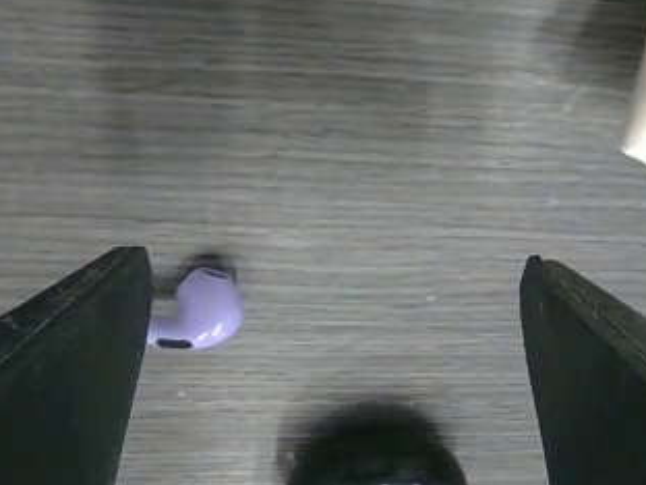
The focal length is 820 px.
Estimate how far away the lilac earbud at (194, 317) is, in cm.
17.0
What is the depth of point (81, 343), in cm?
10.9
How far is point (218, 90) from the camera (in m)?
0.16
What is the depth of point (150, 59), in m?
0.15
